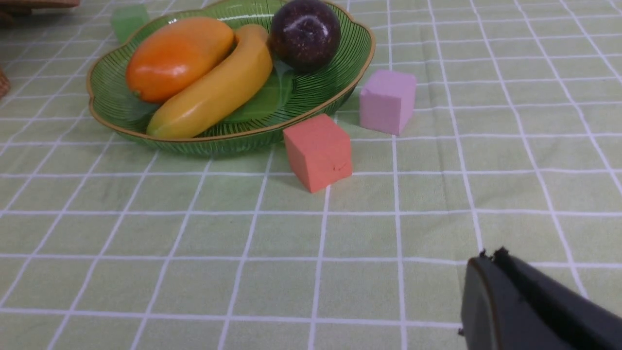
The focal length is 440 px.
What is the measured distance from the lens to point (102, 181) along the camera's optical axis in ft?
1.125

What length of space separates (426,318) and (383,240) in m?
0.056

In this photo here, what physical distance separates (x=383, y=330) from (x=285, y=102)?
9.17 inches

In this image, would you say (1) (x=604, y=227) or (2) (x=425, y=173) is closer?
(1) (x=604, y=227)

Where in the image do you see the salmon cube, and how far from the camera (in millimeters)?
[319,150], 290 millimeters

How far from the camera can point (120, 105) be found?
1.252 feet

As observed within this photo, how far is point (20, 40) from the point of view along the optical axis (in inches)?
22.34

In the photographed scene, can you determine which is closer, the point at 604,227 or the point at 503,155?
the point at 604,227

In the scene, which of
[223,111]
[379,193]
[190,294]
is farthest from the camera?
[223,111]

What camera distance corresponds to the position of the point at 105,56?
0.402 m

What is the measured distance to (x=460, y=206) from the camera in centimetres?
28.8

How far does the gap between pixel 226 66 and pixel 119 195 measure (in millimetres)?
134

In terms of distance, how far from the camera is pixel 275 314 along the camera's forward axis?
0.244m

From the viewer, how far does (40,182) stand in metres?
0.350

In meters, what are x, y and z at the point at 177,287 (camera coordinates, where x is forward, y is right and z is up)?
(0.264, -0.085, -0.062)

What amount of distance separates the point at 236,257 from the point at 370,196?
0.323 feet

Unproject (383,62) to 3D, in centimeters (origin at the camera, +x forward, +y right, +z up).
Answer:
(43.5, 6.2, 11.9)

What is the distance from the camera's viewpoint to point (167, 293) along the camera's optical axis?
0.261 m
